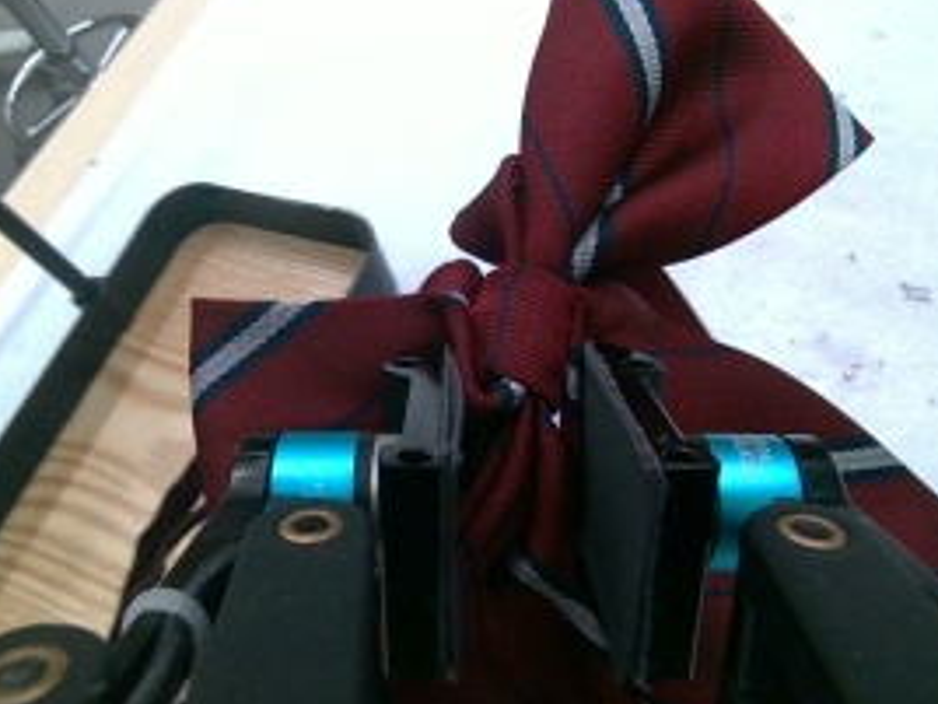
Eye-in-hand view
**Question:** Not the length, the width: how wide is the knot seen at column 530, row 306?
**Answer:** roughly 1.4 centimetres

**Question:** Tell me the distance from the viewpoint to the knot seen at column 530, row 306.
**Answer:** About 9.8 centimetres.

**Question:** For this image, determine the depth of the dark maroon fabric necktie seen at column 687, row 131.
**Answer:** The camera is 10.1 centimetres from the dark maroon fabric necktie seen at column 687, row 131.

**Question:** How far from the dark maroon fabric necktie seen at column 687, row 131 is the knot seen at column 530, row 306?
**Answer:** That's roughly 3.2 centimetres.

